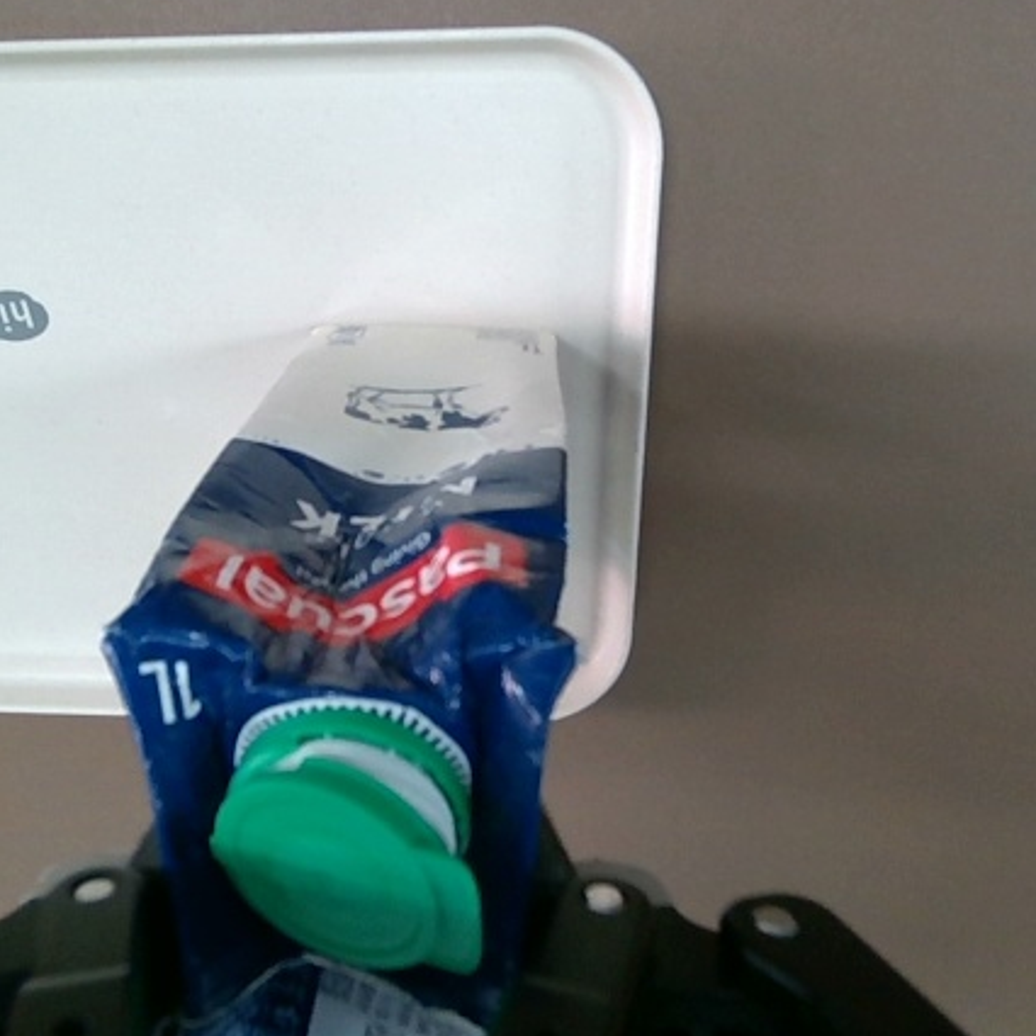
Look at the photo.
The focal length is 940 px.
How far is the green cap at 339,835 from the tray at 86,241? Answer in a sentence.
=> Measured point to point, the green cap at 339,835 and the tray at 86,241 are 23.5cm apart.
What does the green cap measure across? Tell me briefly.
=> The green cap is approximately 3.1cm in width.
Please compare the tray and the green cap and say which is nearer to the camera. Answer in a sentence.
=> Between the tray and the green cap, the one that comes first in depth is the green cap.
